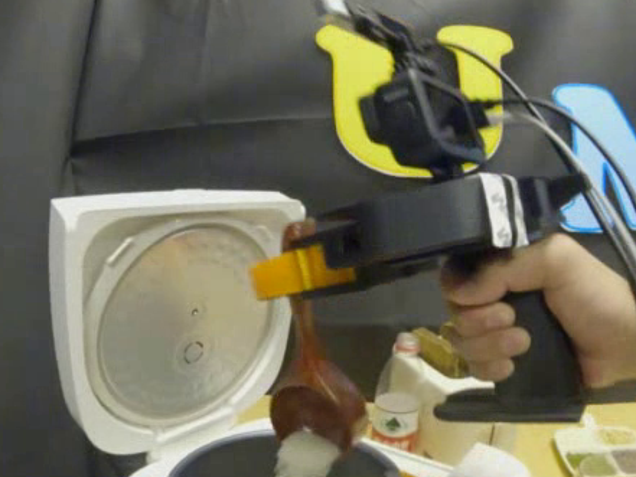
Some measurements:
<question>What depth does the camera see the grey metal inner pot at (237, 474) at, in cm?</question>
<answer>43.0</answer>
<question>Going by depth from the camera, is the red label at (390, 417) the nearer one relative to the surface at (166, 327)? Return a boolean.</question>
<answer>false</answer>
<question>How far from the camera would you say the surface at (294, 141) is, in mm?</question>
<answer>831</answer>
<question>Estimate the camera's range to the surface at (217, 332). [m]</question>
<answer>0.434</answer>
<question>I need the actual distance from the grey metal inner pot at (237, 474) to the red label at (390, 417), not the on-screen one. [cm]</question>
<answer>25.8</answer>
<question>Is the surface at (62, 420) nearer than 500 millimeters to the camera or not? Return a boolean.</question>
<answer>false</answer>
